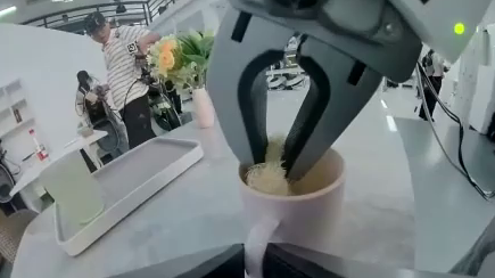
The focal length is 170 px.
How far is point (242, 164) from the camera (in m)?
0.13
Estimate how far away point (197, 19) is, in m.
3.09
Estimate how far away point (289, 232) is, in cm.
10.0
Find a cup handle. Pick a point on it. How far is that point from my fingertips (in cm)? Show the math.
Where the fingertips would meet: at (263, 240), depth ≈ 11.0 cm
Cup handle: at (256, 243), depth ≈ 8.2 cm
Forward = object depth − fingertip depth = 8.2 − 11.0 = -2.8 cm
Right of the fingertips ≈ -0.5 cm
Down from the fingertips ≈ -1.2 cm
Straight-line distance = √(forward² + right² + down²) = √((-2.8)² + (-0.5)² + (-1.2)²) = 3.1 cm
